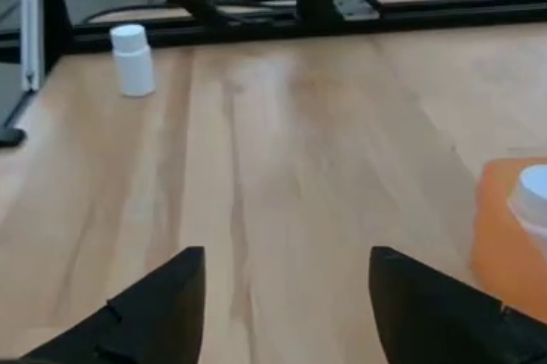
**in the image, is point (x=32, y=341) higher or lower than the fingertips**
In the image, point (x=32, y=341) appears lower than the fingertips.

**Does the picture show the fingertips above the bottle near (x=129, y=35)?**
No.

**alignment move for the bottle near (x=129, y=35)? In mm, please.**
The offset is 127 millimeters to the left and 30 millimeters up.

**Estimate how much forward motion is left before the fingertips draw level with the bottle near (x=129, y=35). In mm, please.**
Around 417 millimeters forward.

